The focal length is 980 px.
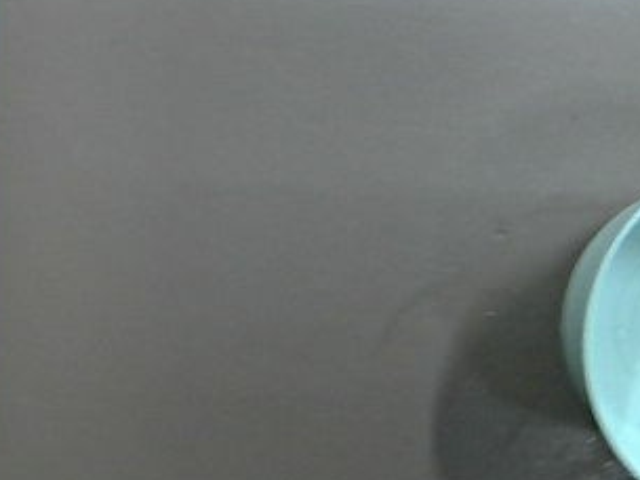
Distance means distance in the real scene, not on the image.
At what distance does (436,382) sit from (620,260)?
0.260 feet

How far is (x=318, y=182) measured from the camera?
351 millimetres

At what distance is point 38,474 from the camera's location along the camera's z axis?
0.34 metres

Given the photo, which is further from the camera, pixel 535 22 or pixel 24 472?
pixel 535 22

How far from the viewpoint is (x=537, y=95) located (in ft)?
1.19

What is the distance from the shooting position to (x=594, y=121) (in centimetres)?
36.7

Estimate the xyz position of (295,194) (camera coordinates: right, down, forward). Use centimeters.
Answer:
(-0.9, -1.6, 34.9)

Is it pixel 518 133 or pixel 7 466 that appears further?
pixel 518 133

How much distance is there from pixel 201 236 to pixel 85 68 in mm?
72

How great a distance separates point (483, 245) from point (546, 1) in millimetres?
91

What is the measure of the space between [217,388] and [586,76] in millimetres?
174

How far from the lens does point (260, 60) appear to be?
345mm

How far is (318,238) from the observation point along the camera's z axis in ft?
1.15

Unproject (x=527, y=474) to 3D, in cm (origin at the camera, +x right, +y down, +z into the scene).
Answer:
(7.5, 8.5, 36.7)

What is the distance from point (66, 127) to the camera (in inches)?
13.16

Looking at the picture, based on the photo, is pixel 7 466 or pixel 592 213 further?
pixel 592 213

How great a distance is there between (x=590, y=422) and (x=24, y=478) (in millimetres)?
205

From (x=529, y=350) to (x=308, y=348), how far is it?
8.1cm

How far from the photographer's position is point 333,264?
0.35 meters

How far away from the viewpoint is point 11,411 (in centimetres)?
33.4

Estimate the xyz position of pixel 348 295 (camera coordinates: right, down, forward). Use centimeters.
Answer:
(1.0, 2.0, 35.4)
